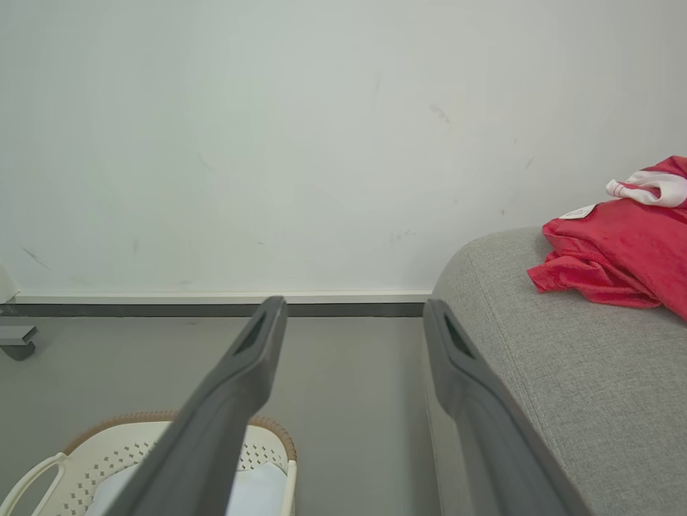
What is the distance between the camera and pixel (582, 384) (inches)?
8.8 in.
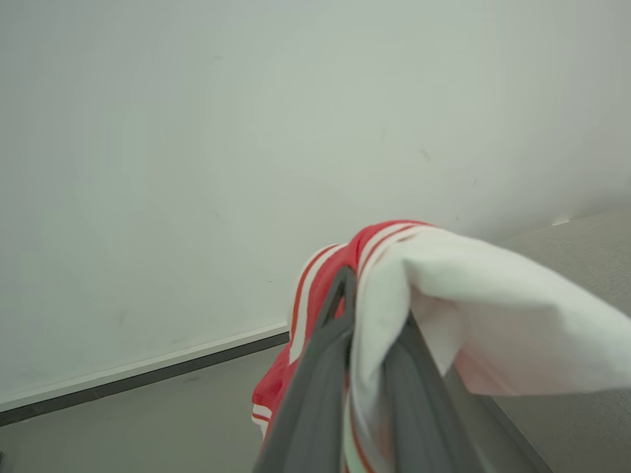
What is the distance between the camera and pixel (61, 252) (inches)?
21.8 in.
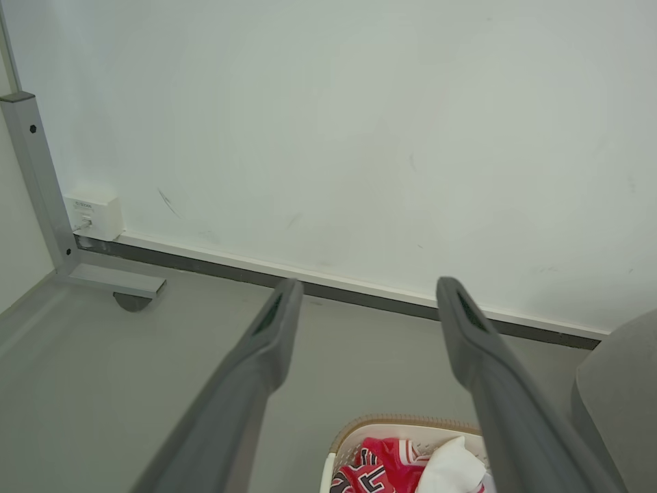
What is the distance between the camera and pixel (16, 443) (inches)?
18.9 in.
